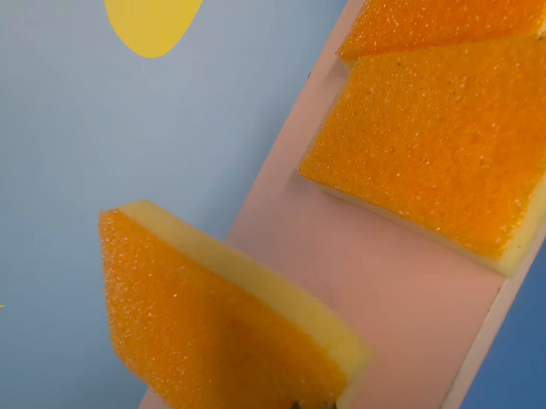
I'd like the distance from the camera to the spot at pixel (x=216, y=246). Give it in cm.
Looks like 13.0 centimetres.
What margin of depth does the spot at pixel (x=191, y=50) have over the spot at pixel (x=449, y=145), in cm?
My estimate is 21.6 centimetres.
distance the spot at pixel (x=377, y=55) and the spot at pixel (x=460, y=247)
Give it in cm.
Around 11.4 centimetres, point to point.
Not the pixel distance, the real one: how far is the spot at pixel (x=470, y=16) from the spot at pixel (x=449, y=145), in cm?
The distance is about 5.9 centimetres.
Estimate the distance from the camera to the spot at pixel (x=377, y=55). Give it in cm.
Around 17.1 centimetres.
